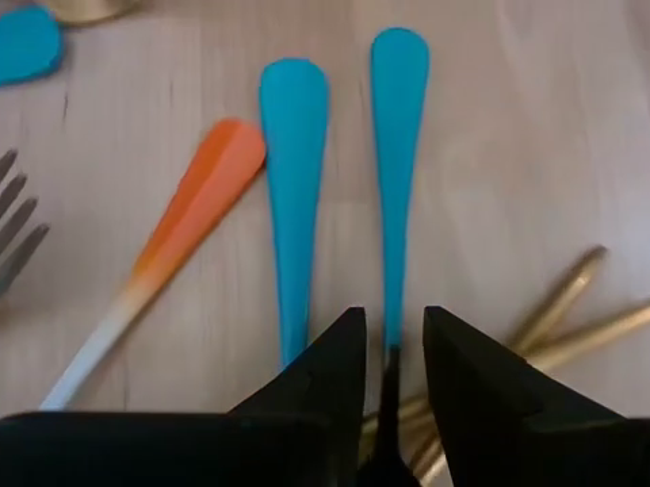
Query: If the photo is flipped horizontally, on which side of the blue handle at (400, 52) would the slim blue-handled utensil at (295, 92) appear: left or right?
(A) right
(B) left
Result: A
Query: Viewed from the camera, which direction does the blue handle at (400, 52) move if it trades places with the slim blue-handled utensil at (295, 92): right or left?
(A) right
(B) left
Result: B
